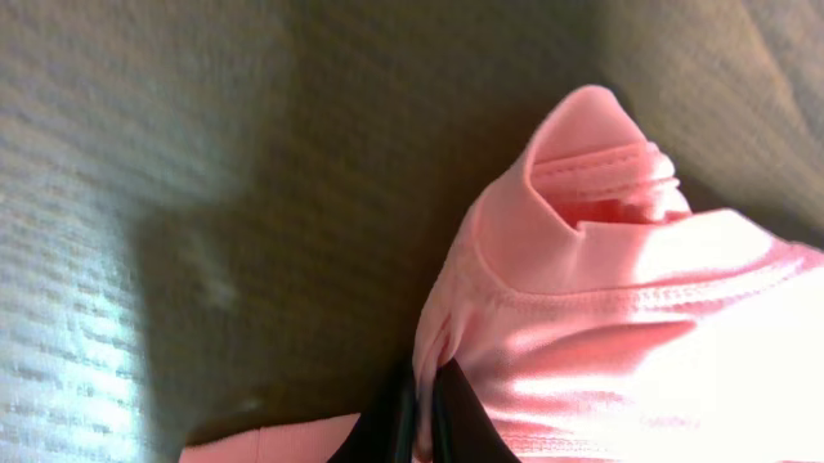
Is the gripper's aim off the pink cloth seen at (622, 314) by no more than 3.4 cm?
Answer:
no
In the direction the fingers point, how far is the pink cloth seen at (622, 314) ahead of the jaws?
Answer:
approximately 0.6 in
